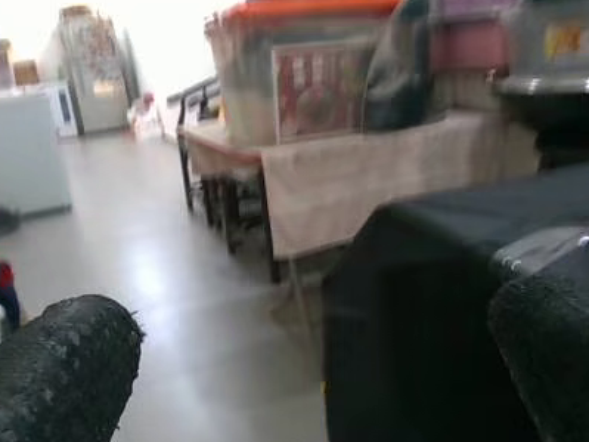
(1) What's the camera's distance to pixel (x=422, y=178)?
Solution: around 126.9 cm
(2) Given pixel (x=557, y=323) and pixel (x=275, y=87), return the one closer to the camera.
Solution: pixel (x=557, y=323)
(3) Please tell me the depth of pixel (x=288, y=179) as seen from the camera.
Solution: around 116.4 cm
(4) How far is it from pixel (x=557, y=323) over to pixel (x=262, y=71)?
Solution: around 111.2 cm
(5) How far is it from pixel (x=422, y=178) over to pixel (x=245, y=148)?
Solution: around 37.4 cm
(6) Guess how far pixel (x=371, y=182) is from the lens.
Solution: around 122.9 cm
